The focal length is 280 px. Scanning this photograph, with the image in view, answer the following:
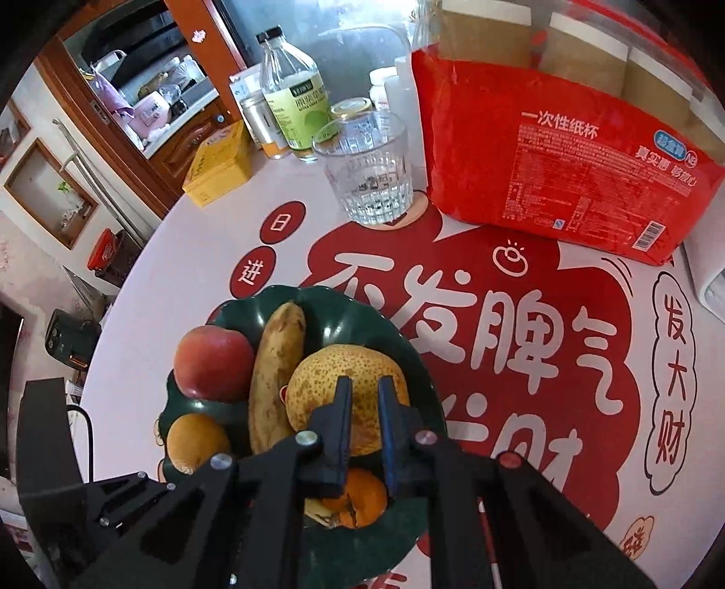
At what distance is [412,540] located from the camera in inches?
4.81

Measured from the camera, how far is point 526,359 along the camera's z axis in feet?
0.574

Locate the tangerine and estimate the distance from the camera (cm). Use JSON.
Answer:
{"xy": [362, 498], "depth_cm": 12.9}

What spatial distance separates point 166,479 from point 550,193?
394mm

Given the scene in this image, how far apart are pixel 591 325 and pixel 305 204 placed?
312 mm

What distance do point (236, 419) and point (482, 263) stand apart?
0.793ft

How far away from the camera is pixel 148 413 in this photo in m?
0.229

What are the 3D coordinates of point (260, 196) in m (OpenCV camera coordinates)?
(-0.136, -0.153, 0.327)

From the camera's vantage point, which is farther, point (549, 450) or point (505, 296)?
point (505, 296)

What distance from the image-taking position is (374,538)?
134mm

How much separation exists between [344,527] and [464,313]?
180mm

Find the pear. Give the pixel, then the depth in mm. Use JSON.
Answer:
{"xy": [316, 385], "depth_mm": 137}

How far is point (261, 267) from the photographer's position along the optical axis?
10.59 inches

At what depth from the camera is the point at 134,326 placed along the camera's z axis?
293 millimetres

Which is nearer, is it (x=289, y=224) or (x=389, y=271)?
(x=389, y=271)

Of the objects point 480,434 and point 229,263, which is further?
point 229,263

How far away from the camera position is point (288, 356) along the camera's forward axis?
180 millimetres

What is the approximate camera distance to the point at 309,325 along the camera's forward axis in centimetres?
20.3

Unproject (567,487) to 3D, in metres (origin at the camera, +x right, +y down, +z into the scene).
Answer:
(0.145, 0.125, 0.126)
